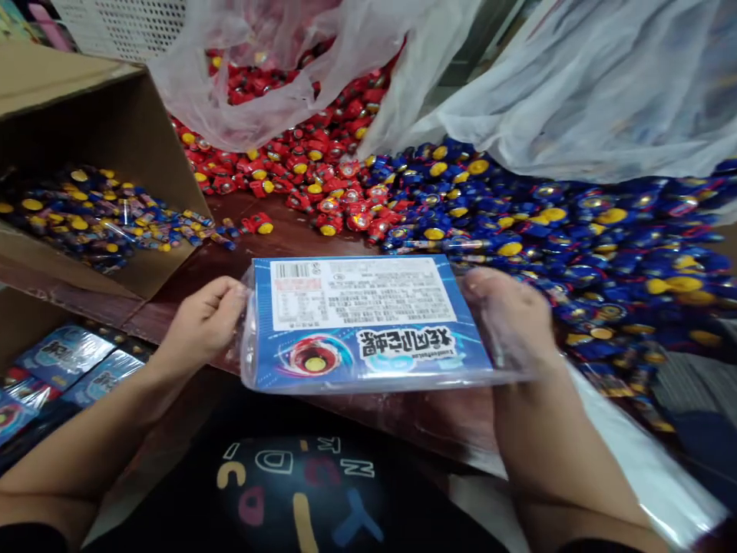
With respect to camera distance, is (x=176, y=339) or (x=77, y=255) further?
(x=77, y=255)

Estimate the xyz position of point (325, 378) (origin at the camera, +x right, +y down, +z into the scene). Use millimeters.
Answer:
(-34, 107, 190)

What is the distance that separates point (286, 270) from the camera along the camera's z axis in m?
0.218

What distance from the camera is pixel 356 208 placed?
61.9 cm

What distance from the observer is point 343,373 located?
7.75 inches

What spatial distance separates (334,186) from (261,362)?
603mm

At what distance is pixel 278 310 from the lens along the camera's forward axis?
0.199m

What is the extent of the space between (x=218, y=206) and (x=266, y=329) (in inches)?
22.45

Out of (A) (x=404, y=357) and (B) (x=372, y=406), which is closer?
(A) (x=404, y=357)

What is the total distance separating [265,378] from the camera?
0.174m

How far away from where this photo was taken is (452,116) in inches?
23.34

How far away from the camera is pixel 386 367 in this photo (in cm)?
21.3

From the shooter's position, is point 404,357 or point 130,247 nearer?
point 404,357

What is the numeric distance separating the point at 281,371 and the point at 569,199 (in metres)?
0.861

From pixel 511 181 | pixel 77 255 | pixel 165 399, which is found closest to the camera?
pixel 165 399

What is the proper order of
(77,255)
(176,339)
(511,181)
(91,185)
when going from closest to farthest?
(176,339) → (77,255) → (91,185) → (511,181)

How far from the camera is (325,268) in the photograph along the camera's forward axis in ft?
0.764

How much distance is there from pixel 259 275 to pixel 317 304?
0.065 metres

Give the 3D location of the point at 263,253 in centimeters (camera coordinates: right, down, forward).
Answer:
(-23.5, -7.0, 51.0)

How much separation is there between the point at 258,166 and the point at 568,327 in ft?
2.788

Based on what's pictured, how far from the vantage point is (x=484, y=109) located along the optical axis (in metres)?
0.606

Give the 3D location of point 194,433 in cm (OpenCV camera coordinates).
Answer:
(-29.2, 35.9, 34.8)

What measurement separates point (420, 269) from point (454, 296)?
0.046 m
